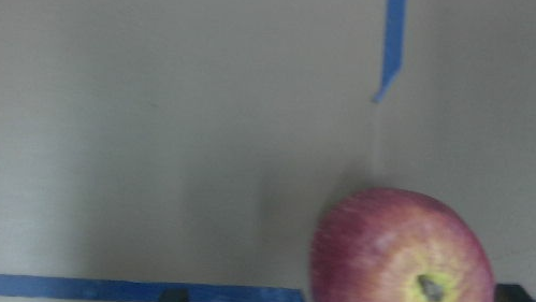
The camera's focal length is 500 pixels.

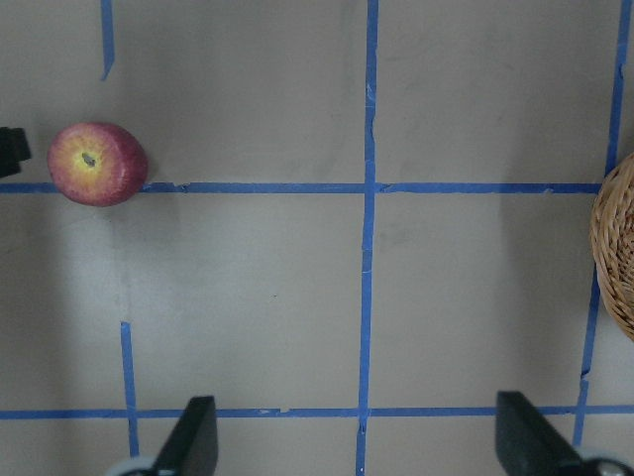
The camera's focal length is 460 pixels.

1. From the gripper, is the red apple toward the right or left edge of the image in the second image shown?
left
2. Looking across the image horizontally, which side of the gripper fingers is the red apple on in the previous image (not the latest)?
right
